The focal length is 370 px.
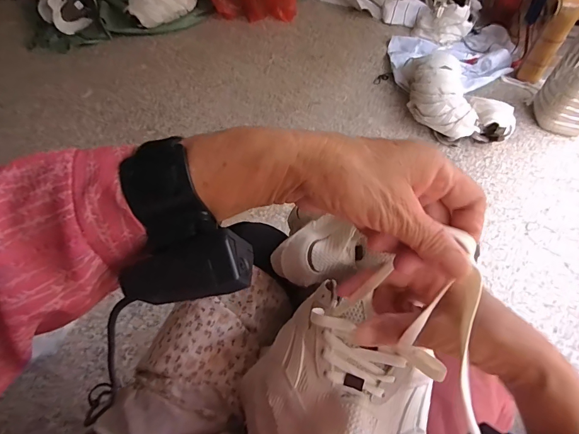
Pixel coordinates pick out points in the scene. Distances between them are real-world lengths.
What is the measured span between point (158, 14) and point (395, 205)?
153.0 centimetres

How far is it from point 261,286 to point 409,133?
0.93 m

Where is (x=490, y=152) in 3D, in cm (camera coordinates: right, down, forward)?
(64.9, -20.8, 114.8)

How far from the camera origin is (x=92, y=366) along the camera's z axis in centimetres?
82.0

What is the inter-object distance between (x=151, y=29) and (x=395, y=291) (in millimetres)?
1487

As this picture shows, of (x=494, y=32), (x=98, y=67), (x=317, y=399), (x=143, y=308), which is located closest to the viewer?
(x=317, y=399)

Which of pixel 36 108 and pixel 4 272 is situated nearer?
pixel 4 272

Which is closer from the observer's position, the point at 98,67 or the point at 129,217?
the point at 129,217

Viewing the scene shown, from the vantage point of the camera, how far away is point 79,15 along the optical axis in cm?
141.9

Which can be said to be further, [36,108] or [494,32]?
[494,32]

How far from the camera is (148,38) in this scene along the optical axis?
1.43 meters

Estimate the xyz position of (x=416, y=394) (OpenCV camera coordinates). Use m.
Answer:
(0.109, 0.149, 0.318)

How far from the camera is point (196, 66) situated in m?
1.35

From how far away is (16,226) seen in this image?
0.660 feet

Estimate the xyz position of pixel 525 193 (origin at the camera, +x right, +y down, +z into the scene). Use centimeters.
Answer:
(70.4, -7.2, 106.4)

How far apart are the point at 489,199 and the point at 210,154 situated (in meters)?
1.06

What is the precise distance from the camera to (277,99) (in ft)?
4.16

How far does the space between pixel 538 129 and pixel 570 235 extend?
1.420 feet

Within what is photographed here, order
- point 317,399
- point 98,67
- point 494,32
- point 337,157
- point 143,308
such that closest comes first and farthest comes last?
point 337,157 → point 317,399 → point 143,308 → point 98,67 → point 494,32

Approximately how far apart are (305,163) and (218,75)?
1.25 meters

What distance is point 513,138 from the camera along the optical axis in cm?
118.0

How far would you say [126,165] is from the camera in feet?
0.68

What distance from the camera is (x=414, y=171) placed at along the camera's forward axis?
0.21 metres
